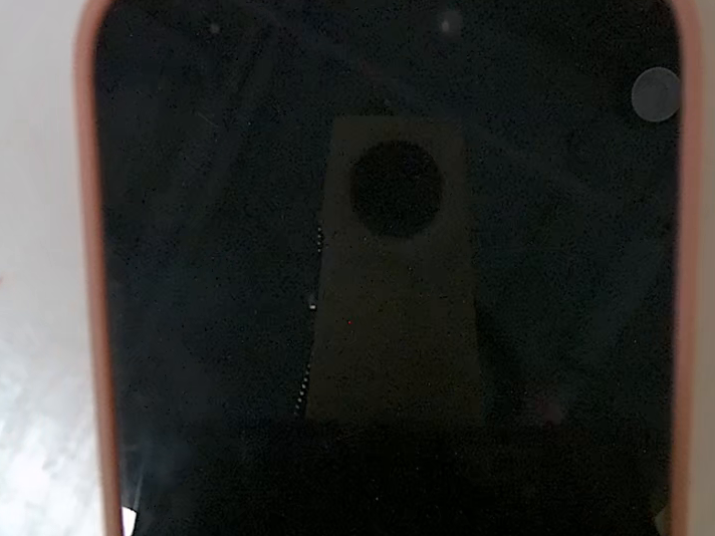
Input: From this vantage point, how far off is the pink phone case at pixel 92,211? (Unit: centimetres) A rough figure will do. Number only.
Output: 9
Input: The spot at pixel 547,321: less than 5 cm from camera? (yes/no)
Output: No
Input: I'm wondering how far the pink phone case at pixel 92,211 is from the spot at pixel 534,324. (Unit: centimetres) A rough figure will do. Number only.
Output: 6
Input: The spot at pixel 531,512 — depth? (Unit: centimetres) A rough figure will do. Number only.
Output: 9
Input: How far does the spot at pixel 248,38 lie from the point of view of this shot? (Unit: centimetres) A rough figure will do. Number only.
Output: 8
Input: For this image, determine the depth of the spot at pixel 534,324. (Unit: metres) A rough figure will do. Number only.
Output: 0.09
